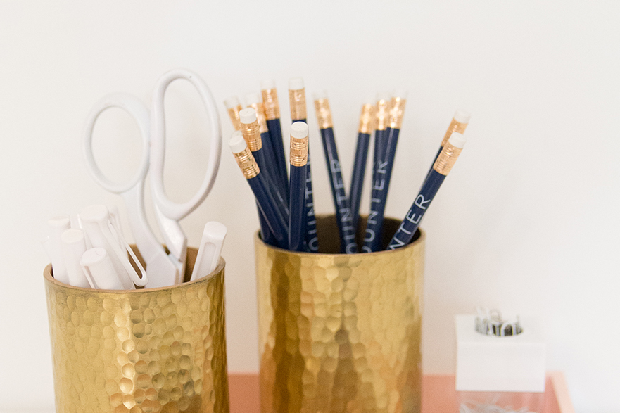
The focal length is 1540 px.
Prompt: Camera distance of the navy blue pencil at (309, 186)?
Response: About 73.8 centimeters

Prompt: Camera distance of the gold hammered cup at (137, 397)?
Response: About 69.9 centimeters

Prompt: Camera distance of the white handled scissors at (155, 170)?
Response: About 75.4 centimeters

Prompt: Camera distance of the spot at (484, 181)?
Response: About 83.6 centimeters

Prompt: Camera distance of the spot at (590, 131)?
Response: About 82.3 centimeters

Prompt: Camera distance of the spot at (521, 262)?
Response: About 84.8 centimeters

